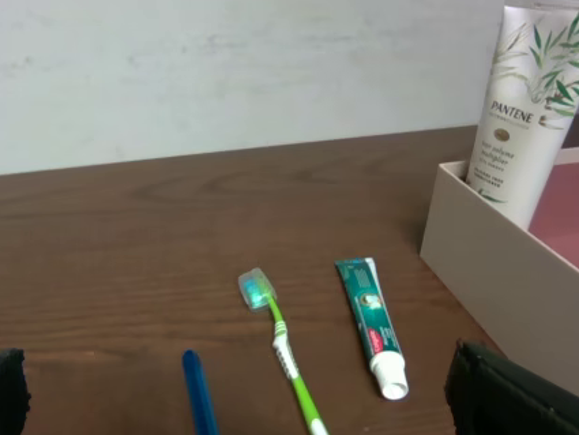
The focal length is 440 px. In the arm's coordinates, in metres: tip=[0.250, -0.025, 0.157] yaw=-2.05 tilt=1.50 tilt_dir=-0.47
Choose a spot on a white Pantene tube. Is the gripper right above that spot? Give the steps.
White Pantene tube: at (556, 32)
Spot straight below the gripper: below the image
Error right in the image ≈ 0.194 m
Error up in the image ≈ 0.214 m
Image right, in the arm's axes = (cos(yaw), sin(yaw)) = (cos(-2.05), sin(-2.05)) = (-0.461, -0.887)
Image up, in the arm's axes = (-sin(yaw), cos(yaw)) = (0.887, -0.461)
Move = error right × image right + error up × image up = 0.194 × (-0.461, -0.887) + 0.214 × (0.887, -0.461) = (0.100, -0.271) m
Goal = tip + move = (0.250, -0.025) + (0.100, -0.271) = (0.350, -0.296) m
Length of the move = √(0.100² + (-0.271)²) = 0.289 m
Lined up (within 0.02 m)? 0.289 ≥ 0.02, so no
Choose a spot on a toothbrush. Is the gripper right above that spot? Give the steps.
Toothbrush: at (256, 288)
Spot straight below the gripper: below the image
Error right in the image ≈ 0.018 m
Error up in the image ≈ 0.218 m
Image right, in the arm's axes = (cos(yaw), sin(yaw)) = (cos(-2.05), sin(-2.05)) = (-0.461, -0.887)
Image up, in the arm's axes = (-sin(yaw), cos(yaw)) = (0.887, -0.461)
Move = error right × image right + error up × image up = 0.018 × (-0.461, -0.887) + 0.218 × (0.887, -0.461) = (0.185, -0.116) m
Goal = tip + move = (0.250, -0.025) + (0.185, -0.116) = (0.435, -0.141) m
Length of the move = √(0.185² + (-0.116)²) = 0.218 m
Lined up (within 0.02 m)? 0.218 ≥ 0.02, so no
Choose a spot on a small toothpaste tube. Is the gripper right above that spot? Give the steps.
Small toothpaste tube: at (356, 270)
Spot straight below the gripper: below the image
Error right in the image ≈ 0.101 m
Error up in the image ≈ 0.228 m
Image right, in the arm's axes = (cos(yaw), sin(yaw)) = (cos(-2.05), sin(-2.05)) = (-0.461, -0.887)
Image up, in the arm's axes = (-sin(yaw), cos(yaw)) = (0.887, -0.461)
Move = error right × image right + error up × image up = 0.101 × (-0.461, -0.887) + 0.228 × (0.887, -0.461) = (0.156, -0.195) m
Goal = tip + move = (0.250, -0.025) + (0.156, -0.195) = (0.406, -0.220) m
Length of the move = √(0.156² + (-0.195)²) = 0.250 m
Lined up (within 0.02 m)? 0.250 ≥ 0.02, so no
